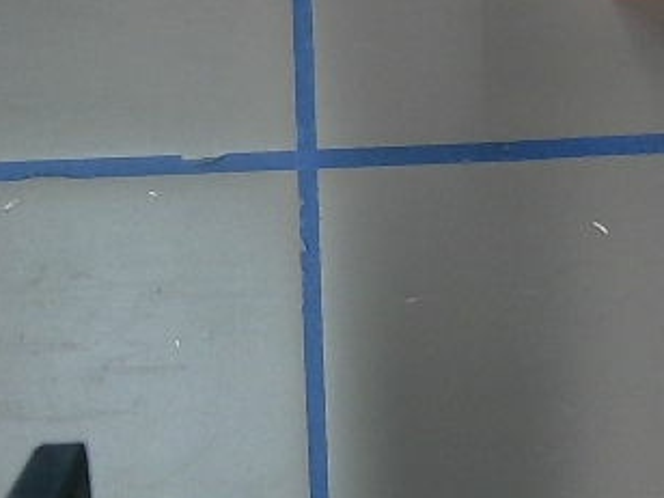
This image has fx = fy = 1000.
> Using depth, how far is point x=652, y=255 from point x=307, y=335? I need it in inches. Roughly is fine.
About 7 in
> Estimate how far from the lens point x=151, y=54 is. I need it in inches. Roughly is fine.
About 20 in
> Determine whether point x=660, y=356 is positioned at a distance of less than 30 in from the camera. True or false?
True
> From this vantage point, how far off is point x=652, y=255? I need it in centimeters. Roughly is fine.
About 51 cm
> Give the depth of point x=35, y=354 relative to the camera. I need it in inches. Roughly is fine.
About 20 in
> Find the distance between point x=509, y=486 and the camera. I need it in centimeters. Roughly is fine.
About 52 cm
